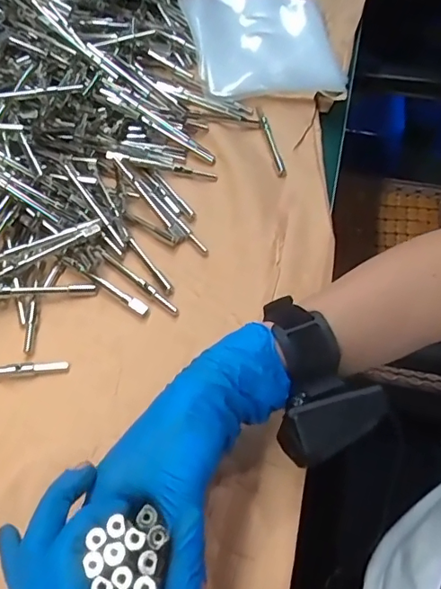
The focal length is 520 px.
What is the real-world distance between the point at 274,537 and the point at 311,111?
0.435 metres

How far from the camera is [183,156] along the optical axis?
1.760 ft

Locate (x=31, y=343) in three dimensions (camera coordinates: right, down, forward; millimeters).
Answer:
(-150, 38, 406)

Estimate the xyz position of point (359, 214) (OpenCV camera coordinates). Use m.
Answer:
(0.246, -0.142, 0.914)

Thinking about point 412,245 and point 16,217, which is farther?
point 16,217

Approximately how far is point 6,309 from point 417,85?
2.467 feet

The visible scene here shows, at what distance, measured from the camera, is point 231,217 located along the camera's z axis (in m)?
0.498

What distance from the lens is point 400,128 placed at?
1.001 metres

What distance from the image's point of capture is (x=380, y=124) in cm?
99.8

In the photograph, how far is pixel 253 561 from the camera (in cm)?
32.8

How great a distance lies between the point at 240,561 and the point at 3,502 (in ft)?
0.512

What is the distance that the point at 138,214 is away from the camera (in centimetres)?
48.8

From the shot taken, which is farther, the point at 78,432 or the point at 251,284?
the point at 251,284

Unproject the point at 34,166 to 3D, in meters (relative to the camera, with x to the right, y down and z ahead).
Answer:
(-0.167, -0.114, 0.452)

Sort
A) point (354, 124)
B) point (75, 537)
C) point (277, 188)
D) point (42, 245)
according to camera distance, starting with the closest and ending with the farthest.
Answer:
point (75, 537), point (42, 245), point (277, 188), point (354, 124)

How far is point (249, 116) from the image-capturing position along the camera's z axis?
0.581 metres

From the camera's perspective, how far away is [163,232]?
18.69 inches

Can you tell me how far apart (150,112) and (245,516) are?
1.329 ft

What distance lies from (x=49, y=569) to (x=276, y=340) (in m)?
0.169

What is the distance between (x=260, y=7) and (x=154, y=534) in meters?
0.677

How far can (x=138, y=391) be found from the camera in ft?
1.269

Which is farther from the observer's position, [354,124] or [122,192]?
[354,124]

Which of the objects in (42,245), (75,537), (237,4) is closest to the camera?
(75,537)
